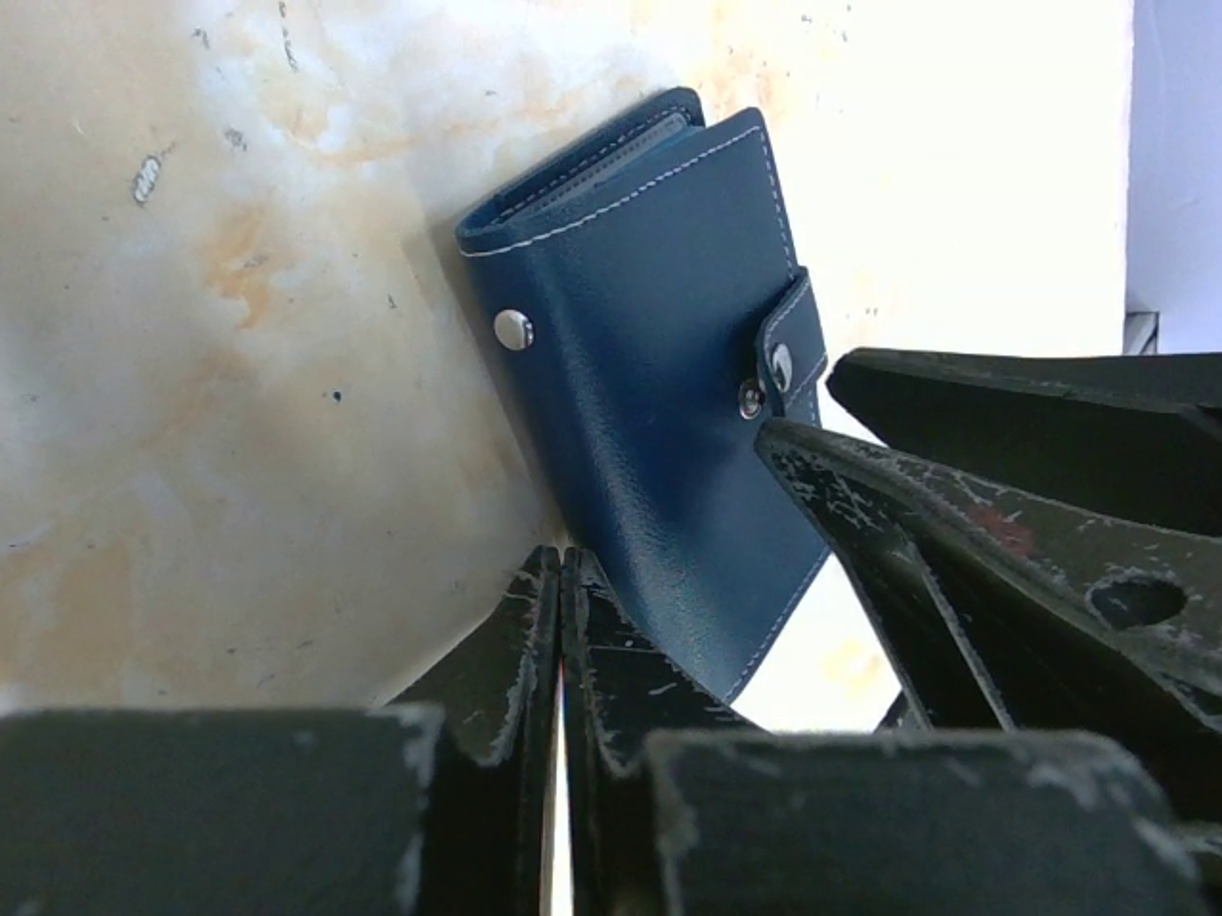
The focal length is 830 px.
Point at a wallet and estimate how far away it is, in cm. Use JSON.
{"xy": [626, 249], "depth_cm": 13.6}
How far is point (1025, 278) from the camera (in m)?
0.346
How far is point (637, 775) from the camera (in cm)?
4.0
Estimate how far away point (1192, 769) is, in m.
0.095
